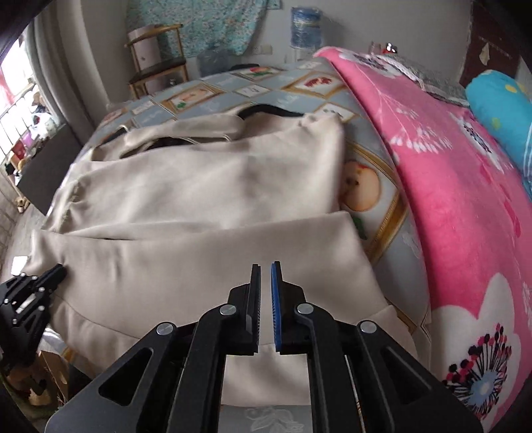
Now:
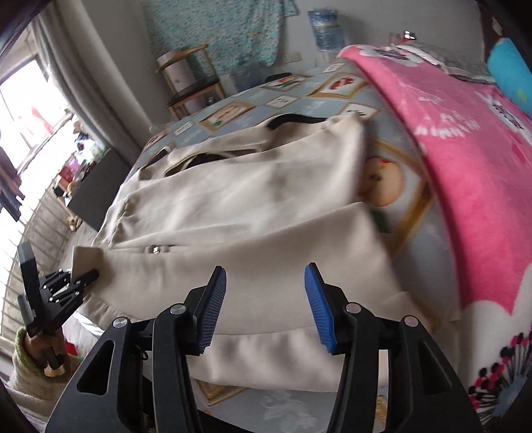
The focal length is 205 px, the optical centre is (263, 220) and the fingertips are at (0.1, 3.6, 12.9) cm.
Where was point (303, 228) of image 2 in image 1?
[282, 231]
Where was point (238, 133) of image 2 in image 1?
[205, 118]
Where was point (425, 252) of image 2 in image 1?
[400, 260]
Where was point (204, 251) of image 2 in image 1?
[168, 248]
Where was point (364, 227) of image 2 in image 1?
[348, 234]
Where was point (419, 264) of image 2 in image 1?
[395, 271]
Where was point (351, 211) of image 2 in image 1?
[338, 220]
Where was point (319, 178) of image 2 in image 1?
[296, 177]
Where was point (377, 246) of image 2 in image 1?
[360, 254]
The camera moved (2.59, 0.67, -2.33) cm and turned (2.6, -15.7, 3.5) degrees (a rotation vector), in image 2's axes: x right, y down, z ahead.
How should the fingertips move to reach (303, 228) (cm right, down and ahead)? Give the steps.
Match in image 1: (282, 231)
Lens distortion: small
With the camera's turn undone = (282, 231) rotated by (-2.6, 15.7, -3.5) degrees = (343, 238)
Parallax in x = 343 - 303 = 40 px
Pixels from centre = 343 - 263 = 80 px
Depth = (focal length × move right - pixels from centre × move ahead) / parallax = (205 × 2.59 - 80 × (-2.33)) / 40 = (530.95 - (-186.4)) / 40 = 717.35 / 40 = 17.9 cm
Right of the camera = (x - centre x) × depth / focal length = (303 - 263) × 17.9 / 205 = 3.5 cm
Down from the camera = (y - centre y) × depth / focal length = (228 - 220) × 17.9 / 205 = 0.7 cm
Offset = (right, down, depth) - fingertips = (3.5, 0.7, 17.9) - (0.1, 3.6, 12.9) = (3.4, -2.9, 5.0) cm
Between the fingers? no
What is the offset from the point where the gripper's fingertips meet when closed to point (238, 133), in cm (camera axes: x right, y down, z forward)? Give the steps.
Match in image 1: (205, 118)
Lens distortion: too large to triangulate
Estimated depth ≈ 31.4 cm
Right of the camera ≈ -4.1 cm
Down from the camera ≈ -14.3 cm
Offset = (right, down, depth) - fingertips = (-4.1, -14.3, 31.4) - (0.1, 3.6, 12.9) = (-4.2, -17.9, 18.5) cm
Between the fingers? no
